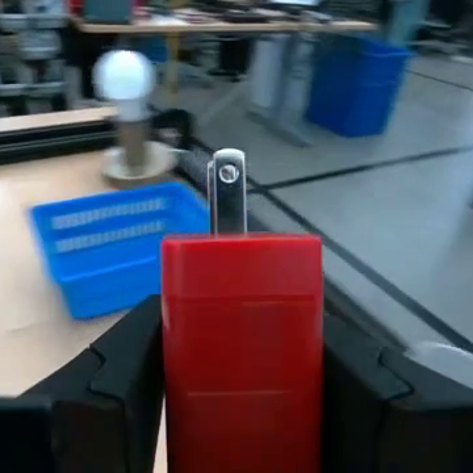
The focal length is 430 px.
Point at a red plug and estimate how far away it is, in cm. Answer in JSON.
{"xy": [243, 281], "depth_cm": 7.2}
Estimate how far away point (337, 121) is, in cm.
290.6
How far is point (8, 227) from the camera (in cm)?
44.5
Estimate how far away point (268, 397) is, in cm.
7.2
